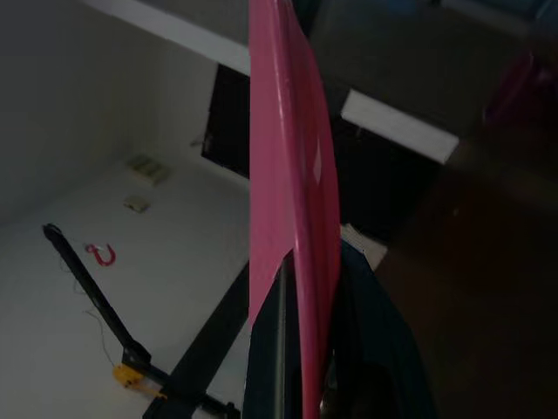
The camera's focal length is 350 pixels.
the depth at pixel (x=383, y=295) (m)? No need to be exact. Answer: About 0.08 m.
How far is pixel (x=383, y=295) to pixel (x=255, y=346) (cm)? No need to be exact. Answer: Around 3 cm, point to point.
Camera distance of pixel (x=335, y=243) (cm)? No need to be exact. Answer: About 9 cm.
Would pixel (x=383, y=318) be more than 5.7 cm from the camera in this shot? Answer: Yes.
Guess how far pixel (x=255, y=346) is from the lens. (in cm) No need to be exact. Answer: Roughly 7 cm.
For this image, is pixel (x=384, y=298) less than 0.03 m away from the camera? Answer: No.
